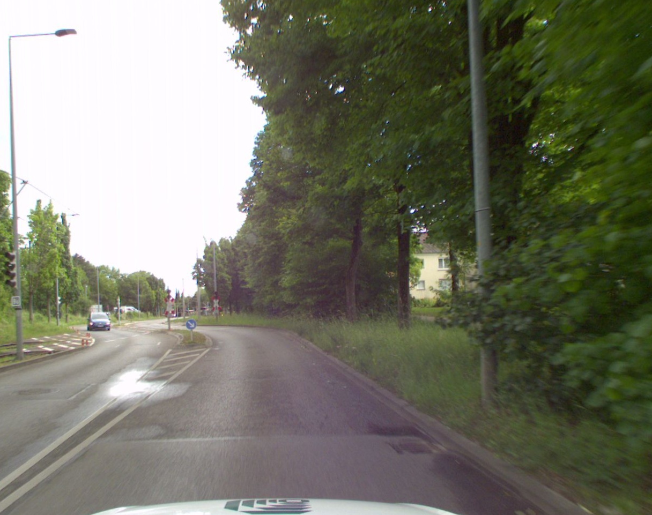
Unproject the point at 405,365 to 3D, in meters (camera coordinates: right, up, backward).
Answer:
(1.35, -1.93, -9.45)

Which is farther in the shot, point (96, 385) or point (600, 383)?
point (96, 385)

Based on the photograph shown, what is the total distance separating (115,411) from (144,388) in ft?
6.84

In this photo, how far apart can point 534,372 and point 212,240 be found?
5159 cm

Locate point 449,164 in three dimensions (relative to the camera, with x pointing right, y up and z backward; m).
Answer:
(1.96, 1.50, -9.21)

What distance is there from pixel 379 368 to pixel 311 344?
7488mm

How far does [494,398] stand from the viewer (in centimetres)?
653

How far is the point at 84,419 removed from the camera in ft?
21.1

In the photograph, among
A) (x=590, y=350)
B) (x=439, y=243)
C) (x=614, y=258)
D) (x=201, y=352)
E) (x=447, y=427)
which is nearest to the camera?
(x=590, y=350)

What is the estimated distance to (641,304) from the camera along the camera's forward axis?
15.7 feet

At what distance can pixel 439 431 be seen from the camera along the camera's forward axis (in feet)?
18.6

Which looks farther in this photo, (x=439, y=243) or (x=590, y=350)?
(x=439, y=243)

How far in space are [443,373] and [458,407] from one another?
217 centimetres

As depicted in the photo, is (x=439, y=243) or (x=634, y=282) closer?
(x=634, y=282)

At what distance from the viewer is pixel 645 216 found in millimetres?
5000

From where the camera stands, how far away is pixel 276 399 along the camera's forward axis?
7905 mm

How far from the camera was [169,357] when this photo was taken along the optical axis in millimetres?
14744

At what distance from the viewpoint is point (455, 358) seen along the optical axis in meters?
9.47

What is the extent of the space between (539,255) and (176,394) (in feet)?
19.4

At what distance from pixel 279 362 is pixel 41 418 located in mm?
6771

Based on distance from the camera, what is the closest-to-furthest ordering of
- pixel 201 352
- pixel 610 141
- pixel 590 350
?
pixel 590 350 → pixel 610 141 → pixel 201 352

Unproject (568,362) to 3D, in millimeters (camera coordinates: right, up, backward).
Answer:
(2504, -1113, -5811)

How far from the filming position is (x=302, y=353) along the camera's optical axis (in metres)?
15.0
